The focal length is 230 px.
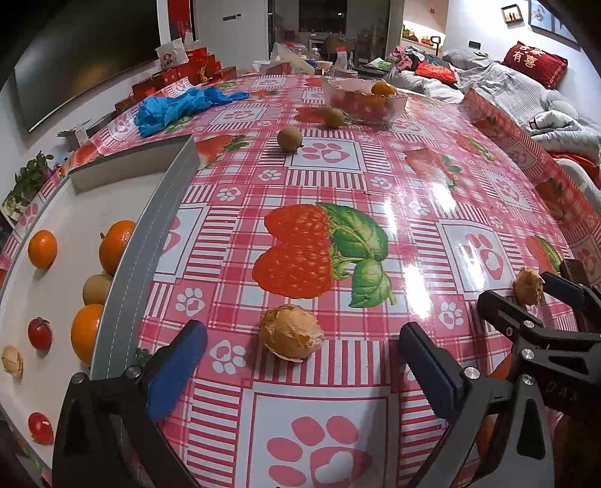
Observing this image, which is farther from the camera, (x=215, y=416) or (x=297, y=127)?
(x=297, y=127)

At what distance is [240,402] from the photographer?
3.62 inches

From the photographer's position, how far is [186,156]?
6.75 inches

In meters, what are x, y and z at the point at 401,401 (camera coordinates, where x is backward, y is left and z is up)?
(-0.091, -0.049, -0.072)

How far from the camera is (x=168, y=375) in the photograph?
6.6cm

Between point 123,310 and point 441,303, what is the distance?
7.19 inches

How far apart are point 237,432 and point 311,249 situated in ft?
0.371

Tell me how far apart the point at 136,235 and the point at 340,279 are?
123mm

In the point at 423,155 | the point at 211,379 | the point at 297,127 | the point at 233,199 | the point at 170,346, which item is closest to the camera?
the point at 170,346

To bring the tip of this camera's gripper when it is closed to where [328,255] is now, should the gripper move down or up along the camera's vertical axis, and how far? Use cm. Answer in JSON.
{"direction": "up", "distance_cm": 3.5}

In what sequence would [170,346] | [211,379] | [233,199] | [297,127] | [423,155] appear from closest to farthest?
[170,346] → [211,379] → [233,199] → [423,155] → [297,127]

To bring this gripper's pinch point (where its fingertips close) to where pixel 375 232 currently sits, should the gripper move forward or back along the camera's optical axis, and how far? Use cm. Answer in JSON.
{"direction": "forward", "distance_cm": 2.5}

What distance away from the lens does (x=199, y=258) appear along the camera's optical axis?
140 mm

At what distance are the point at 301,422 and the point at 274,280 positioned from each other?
7.9cm

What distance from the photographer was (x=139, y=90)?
3.799ft

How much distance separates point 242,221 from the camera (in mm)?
159

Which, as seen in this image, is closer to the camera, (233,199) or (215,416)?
(215,416)

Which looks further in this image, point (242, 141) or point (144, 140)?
point (144, 140)

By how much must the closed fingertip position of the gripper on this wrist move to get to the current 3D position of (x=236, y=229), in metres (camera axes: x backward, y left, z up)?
(-0.024, 0.046, 0.054)

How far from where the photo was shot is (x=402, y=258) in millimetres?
142

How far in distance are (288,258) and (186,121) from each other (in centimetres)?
32.5

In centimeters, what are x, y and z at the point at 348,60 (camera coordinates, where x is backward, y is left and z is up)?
(-62.2, -17.0, 73.6)

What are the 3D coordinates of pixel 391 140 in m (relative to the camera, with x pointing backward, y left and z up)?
(-0.250, -0.111, 0.147)

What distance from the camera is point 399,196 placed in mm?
180

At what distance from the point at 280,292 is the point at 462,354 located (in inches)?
4.50

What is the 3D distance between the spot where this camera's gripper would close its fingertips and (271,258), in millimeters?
40

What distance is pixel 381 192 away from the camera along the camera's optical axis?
18.2 centimetres
